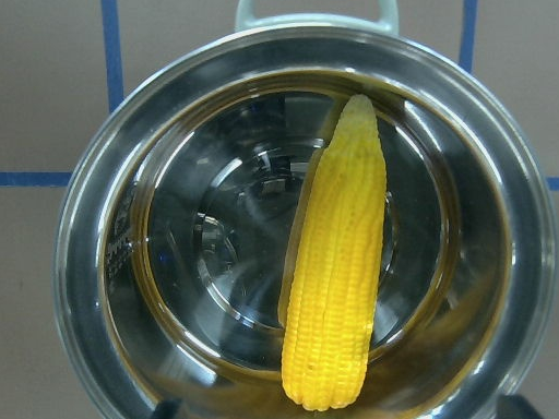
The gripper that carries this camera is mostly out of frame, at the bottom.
The tool-frame vertical offset from the gripper line to the pot at 187,182 comes out to 69 mm up.
Seen from the camera, the pot at 187,182 lies at a depth of 307 mm.
The lateral shift required before the jaws line up with the pot at 187,182 is 80 mm left.
The corn at 332,297 lies ahead of the gripper tips, along the gripper axis, by 120 mm.
